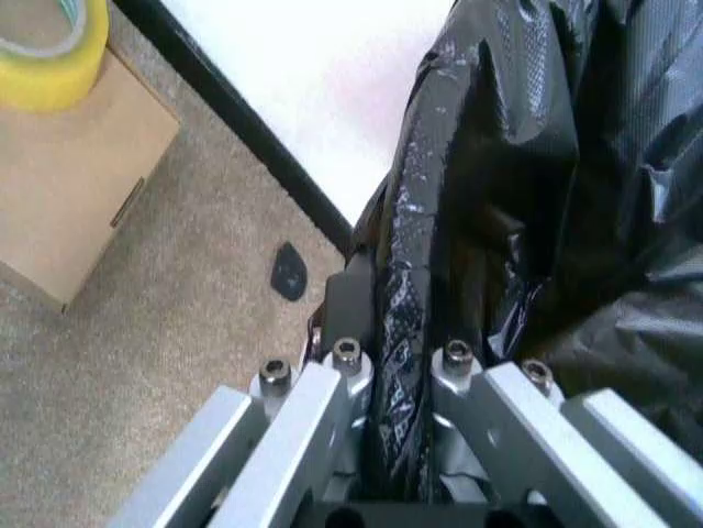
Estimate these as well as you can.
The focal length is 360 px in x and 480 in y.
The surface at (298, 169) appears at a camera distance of 51.7 cm.
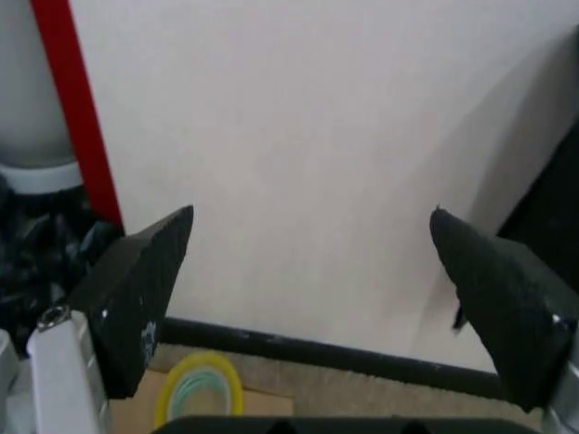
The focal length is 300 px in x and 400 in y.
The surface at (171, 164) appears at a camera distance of 38.4 cm.
